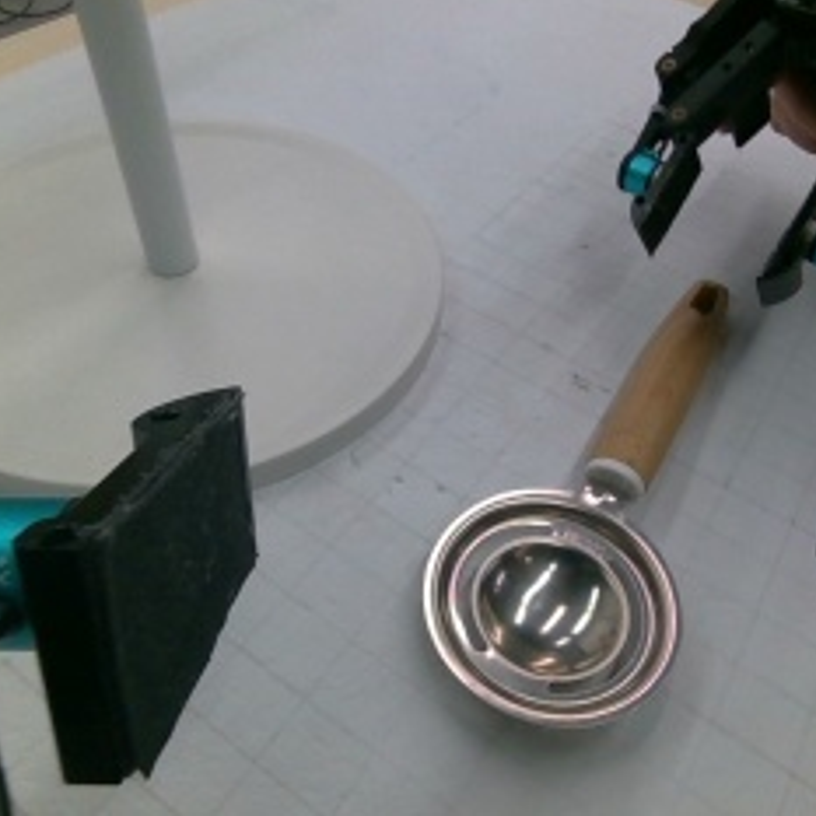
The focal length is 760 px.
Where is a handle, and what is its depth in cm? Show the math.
Location: (656, 393)
Edge pixels: (630, 373), (687, 401)
Size in the image = √((687 - 630)² + (401 - 373)²) = 64 px
True size ≈ 2.2 cm
Distance from the camera = focal length × true size / size in the image = 760 × 2.2 / 64 = 26.1 cm
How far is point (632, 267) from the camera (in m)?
0.337
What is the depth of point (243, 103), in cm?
39.8
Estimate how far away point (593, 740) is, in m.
0.202
